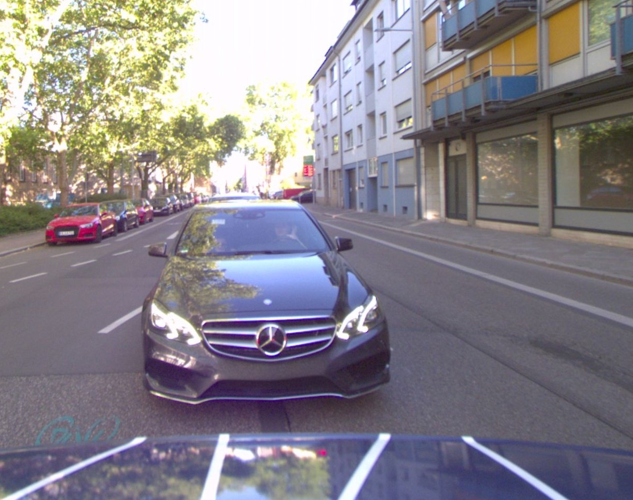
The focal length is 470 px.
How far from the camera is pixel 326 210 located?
37054mm

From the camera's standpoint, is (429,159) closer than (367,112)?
Yes

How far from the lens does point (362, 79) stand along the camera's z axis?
3089cm

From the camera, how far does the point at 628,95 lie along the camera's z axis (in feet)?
37.0

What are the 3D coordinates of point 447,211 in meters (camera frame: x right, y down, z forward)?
(4.94, -1.64, 20.32)

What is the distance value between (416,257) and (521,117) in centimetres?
598

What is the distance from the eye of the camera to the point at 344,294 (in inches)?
154

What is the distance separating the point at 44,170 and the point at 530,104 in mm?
58413

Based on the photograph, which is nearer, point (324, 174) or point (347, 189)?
point (347, 189)

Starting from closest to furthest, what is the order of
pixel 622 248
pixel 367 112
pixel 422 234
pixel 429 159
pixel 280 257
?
pixel 280 257
pixel 622 248
pixel 422 234
pixel 429 159
pixel 367 112

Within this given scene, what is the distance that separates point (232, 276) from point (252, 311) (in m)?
0.81

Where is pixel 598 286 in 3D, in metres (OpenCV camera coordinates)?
(4.63, 0.54, 9.32)

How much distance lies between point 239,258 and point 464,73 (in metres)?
15.1

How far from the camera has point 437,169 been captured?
72.1 ft

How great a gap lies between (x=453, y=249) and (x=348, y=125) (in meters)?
22.3

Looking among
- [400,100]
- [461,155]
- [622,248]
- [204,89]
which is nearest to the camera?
[622,248]

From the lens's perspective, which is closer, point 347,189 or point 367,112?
point 367,112

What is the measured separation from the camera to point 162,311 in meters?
3.36

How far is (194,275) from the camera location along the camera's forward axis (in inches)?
165

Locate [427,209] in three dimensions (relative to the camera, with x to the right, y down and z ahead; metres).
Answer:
(4.59, -1.87, 22.15)

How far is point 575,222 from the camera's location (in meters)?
13.5

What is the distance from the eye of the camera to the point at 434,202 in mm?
22178

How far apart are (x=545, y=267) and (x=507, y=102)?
5434 millimetres
